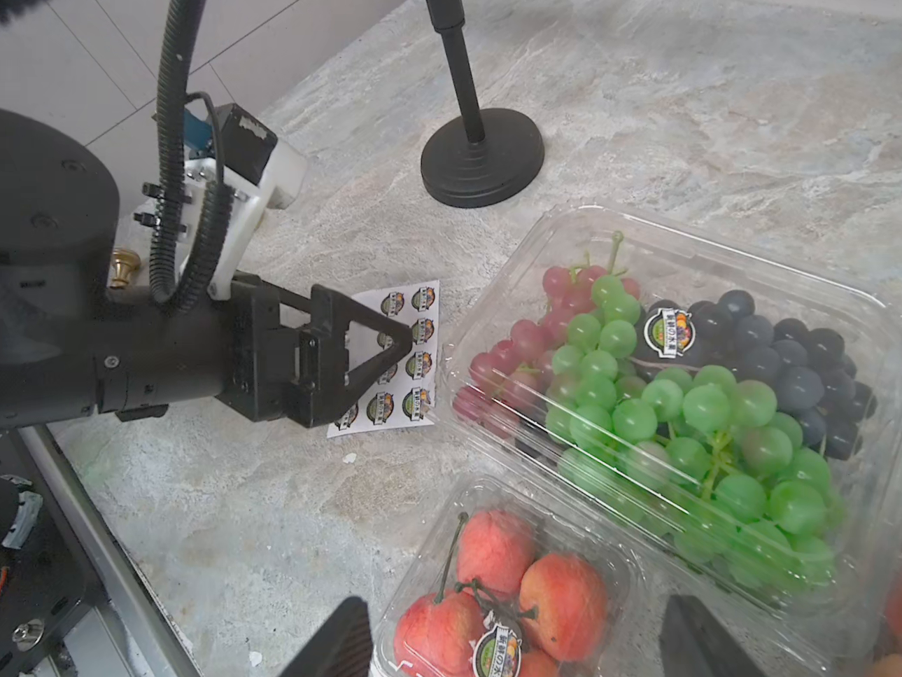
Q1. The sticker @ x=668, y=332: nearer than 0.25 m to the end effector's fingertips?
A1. yes

